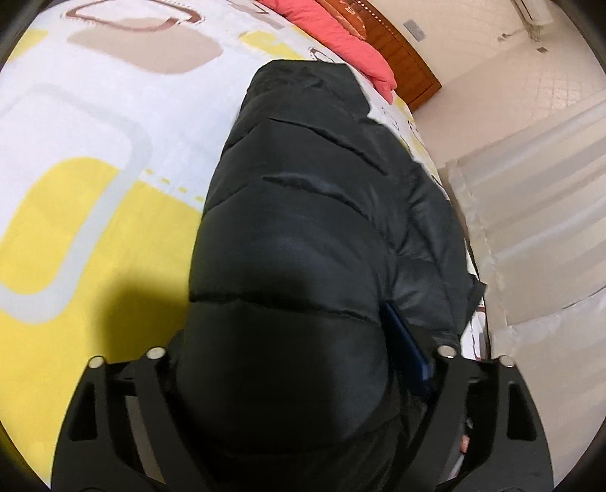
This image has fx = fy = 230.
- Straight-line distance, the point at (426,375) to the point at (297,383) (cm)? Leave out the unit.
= 4.6
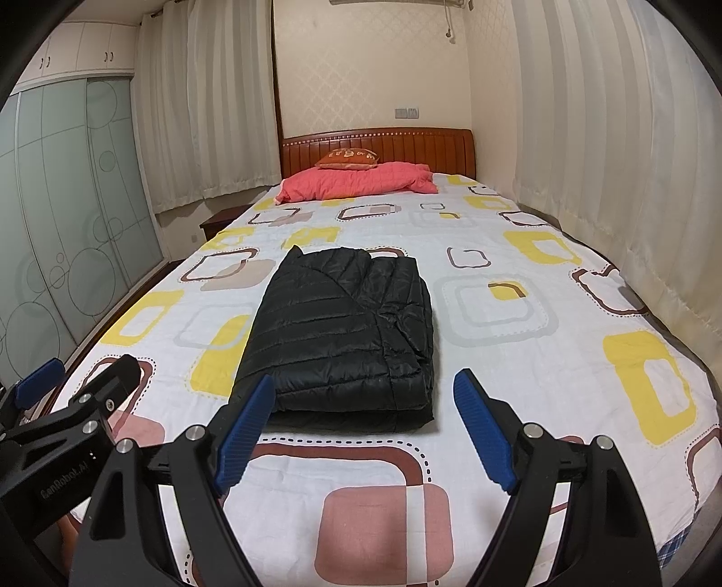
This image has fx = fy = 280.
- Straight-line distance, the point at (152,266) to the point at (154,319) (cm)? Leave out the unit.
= 207.5
